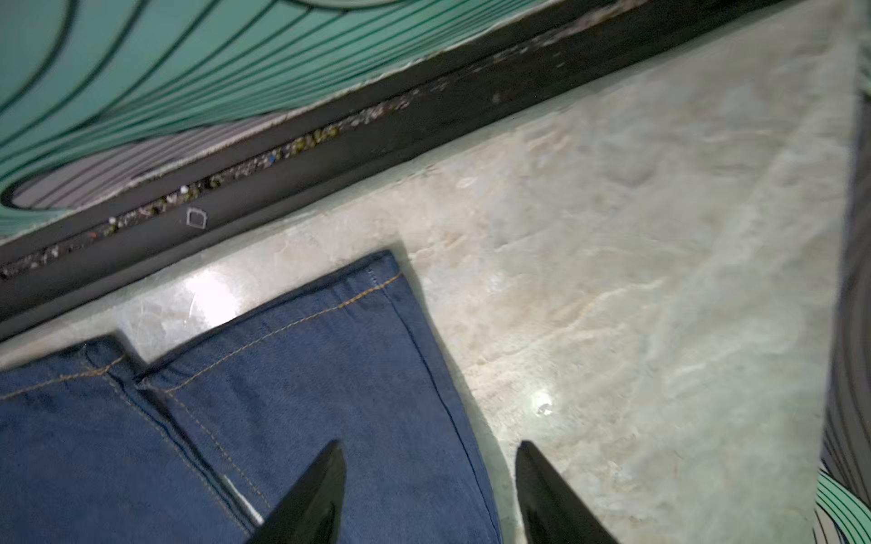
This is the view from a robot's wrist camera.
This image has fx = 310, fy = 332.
wrist-cam fingertip alignment to the stitched hem at (x=394, y=278): 0.7 inches left, 0.3 inches up
tool tip to the stitched hem at (x=394, y=278) along axis: 3.9 inches
